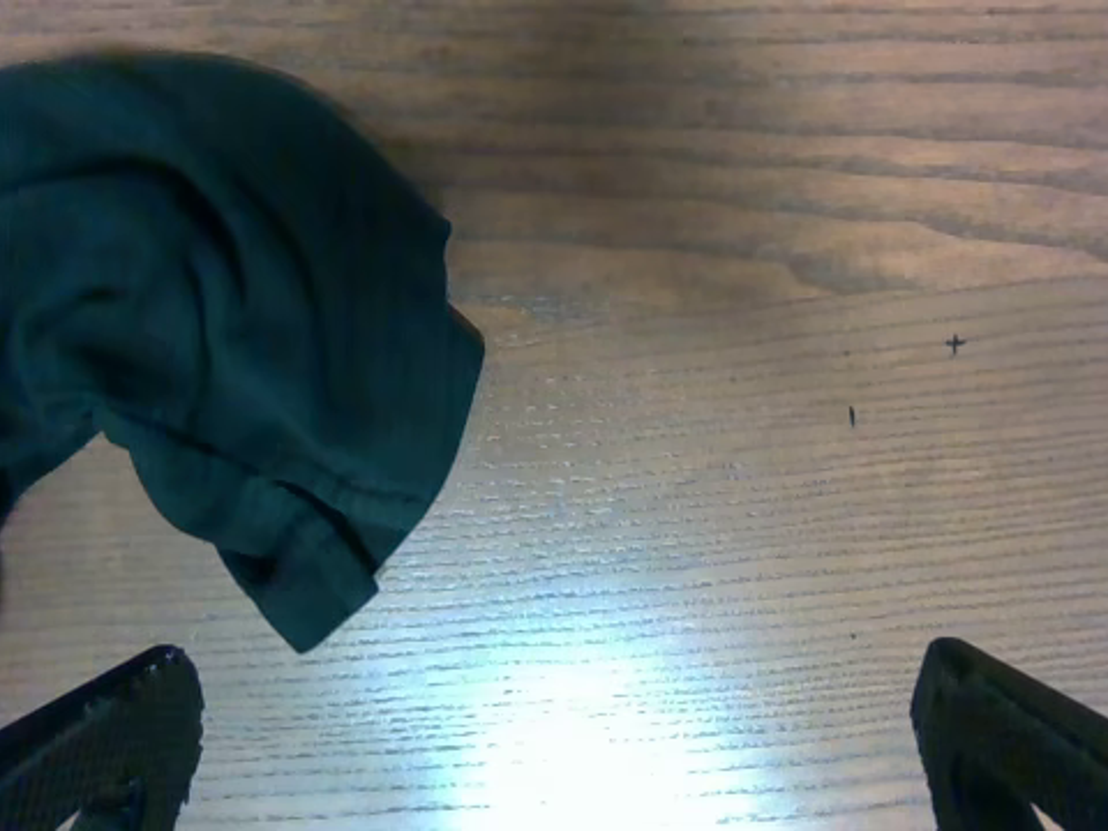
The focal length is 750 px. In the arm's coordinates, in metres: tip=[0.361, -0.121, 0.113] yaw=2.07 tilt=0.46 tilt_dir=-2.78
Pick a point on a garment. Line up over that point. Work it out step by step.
Garment: pixel (123, 252)
Going straight down, the gripper lands at: (506, 533)
Error right in the picture ≈ -0.094 m
Error up in the picture ≈ 0.072 m
Picture right, in the arm's axes = (cos(yaw), sin(yaw)) = (cos(2.07), sin(2.07)) = (-0.479, 0.878)
Picture up, in the arm's axes = (-sin(yaw), cos(yaw)) = (-0.878, -0.479)
Move = error right · picture right + error up · picture up = -0.094 · (-0.479, 0.878) + 0.072 · (-0.878, -0.479) = (-0.018, -0.117) m
Goal = tip + move = (0.361, -0.121) + (-0.018, -0.117) = (0.343, -0.238) m
Distance to move = √((-0.018)² + (-0.117)²) = 0.118 m
Already lined up (within 0.02 m)? 0.118 ≥ 0.02, so no
